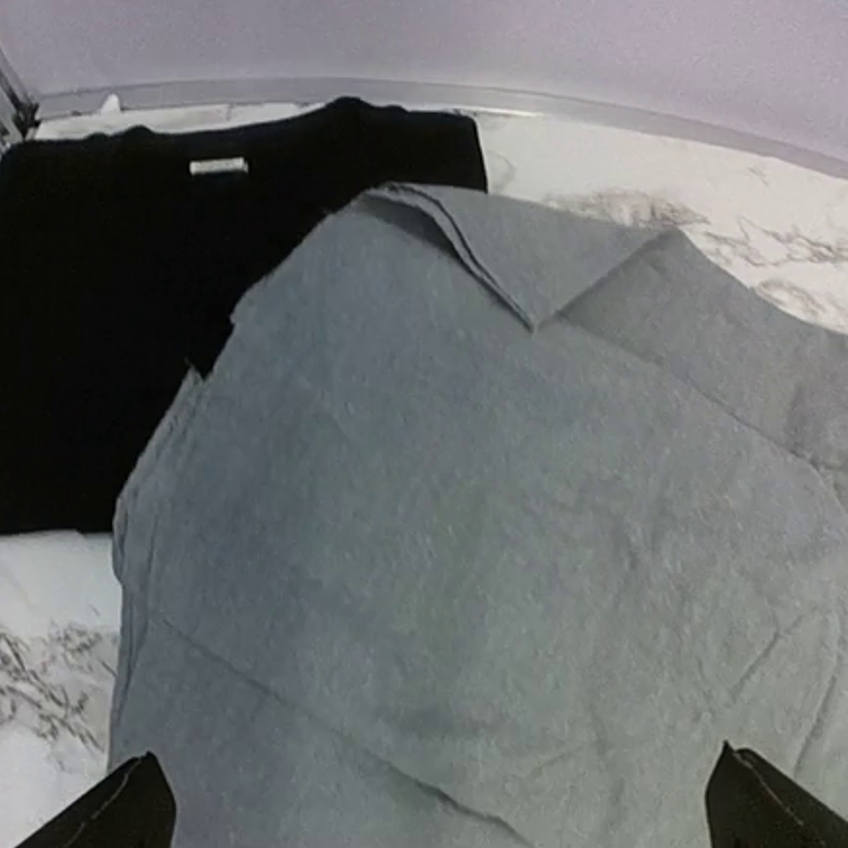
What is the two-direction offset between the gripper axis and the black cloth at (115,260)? The gripper should go 16.4 cm left and 5.8 cm up.
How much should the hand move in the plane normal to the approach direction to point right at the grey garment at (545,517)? Shift 5.1 cm right and 6.4 cm down.
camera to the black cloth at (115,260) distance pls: That's 29.4 cm.
